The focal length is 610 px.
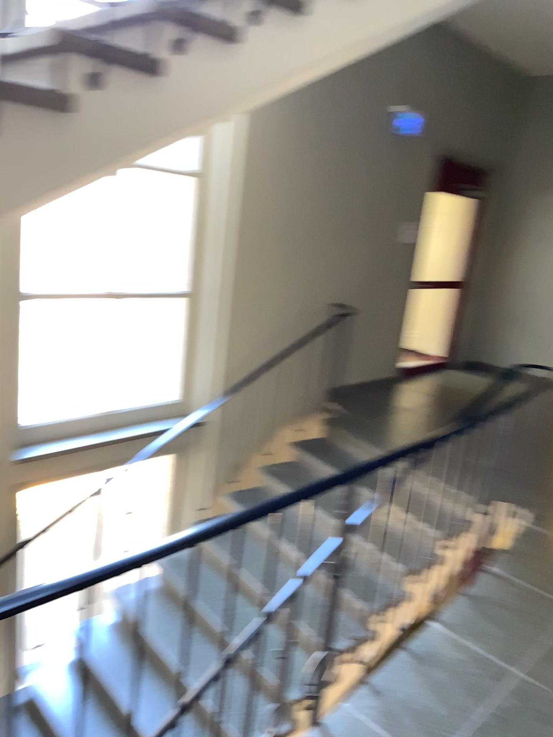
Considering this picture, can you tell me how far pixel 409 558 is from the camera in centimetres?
379

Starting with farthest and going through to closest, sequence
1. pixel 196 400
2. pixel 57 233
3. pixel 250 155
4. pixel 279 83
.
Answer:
pixel 196 400, pixel 250 155, pixel 57 233, pixel 279 83

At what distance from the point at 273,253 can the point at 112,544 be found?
2543 mm

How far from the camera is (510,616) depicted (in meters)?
2.75

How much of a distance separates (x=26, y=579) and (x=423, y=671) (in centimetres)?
287

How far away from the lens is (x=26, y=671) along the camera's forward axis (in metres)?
4.19

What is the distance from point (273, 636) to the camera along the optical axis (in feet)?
11.1

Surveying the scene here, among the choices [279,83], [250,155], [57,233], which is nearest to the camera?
[279,83]

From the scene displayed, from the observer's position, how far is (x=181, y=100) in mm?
1922

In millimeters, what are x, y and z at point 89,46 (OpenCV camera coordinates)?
(-537, -908, 1770)

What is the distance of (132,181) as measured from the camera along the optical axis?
13.3 feet

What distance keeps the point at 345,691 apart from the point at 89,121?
201 cm

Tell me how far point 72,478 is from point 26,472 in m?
0.38

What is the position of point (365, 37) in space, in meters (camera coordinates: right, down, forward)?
(0.35, -1.23, 2.34)

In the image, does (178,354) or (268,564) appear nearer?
(268,564)

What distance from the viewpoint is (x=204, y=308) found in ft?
15.6

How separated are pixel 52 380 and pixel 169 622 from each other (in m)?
1.75

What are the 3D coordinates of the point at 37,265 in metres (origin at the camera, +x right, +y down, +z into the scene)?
(-1.40, -0.56, 3.60)

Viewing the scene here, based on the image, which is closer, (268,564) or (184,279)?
(268,564)

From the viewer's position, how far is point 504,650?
2521 mm

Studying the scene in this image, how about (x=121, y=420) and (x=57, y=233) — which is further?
(x=121, y=420)

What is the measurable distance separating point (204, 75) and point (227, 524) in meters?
3.42

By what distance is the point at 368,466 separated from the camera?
4.70 m
